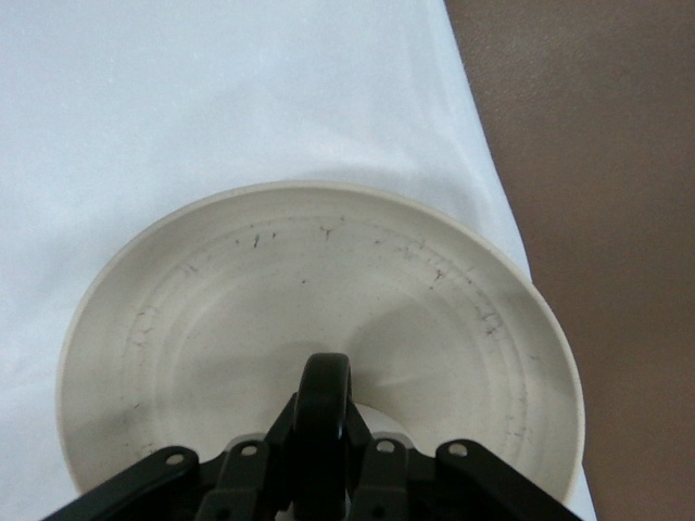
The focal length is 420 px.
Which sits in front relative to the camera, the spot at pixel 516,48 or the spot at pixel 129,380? The spot at pixel 516,48.
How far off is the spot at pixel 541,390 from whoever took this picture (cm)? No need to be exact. Approx. 19 cm.
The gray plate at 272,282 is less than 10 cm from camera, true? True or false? False.
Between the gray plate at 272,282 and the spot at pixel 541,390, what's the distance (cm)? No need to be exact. Approx. 13 cm.
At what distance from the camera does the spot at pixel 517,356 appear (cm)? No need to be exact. Approx. 19 cm.
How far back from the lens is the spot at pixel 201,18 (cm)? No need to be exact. Approx. 17 cm.
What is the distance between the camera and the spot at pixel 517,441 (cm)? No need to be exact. Approx. 20 cm.
